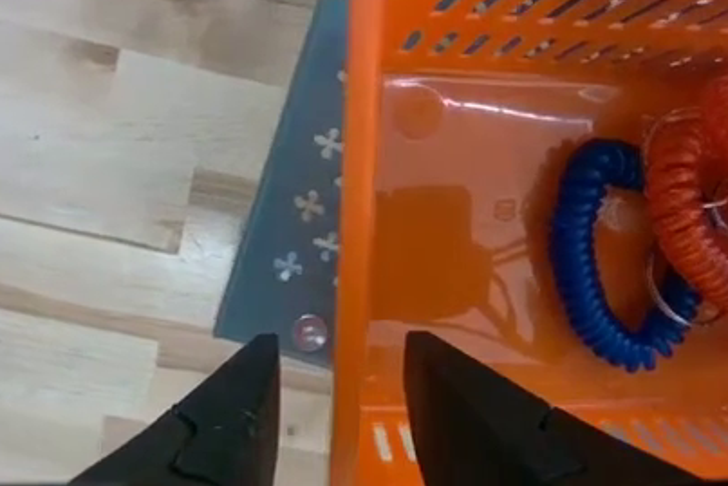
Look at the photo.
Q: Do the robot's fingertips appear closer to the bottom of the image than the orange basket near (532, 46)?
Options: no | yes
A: yes
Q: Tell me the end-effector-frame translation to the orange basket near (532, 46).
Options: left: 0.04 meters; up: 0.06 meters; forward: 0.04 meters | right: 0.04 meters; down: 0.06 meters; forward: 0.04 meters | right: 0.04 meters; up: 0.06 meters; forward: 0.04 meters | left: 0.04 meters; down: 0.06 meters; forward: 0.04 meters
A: right: 0.04 meters; up: 0.06 meters; forward: 0.04 meters
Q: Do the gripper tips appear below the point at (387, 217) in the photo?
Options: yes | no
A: yes
